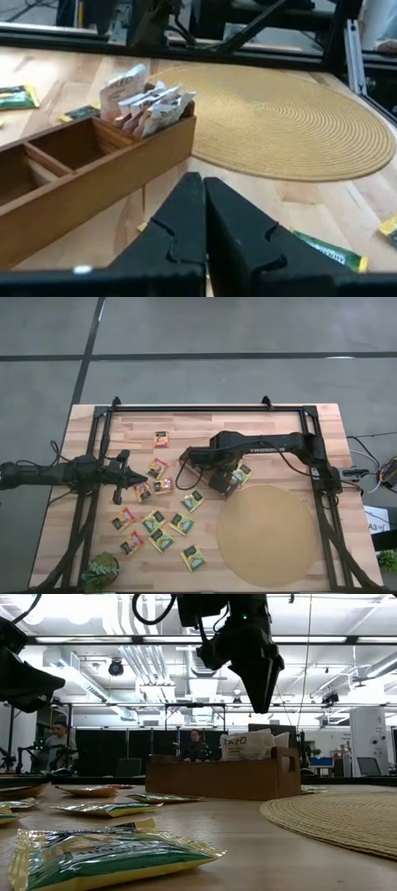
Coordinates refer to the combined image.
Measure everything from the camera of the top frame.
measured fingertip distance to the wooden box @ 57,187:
194 mm
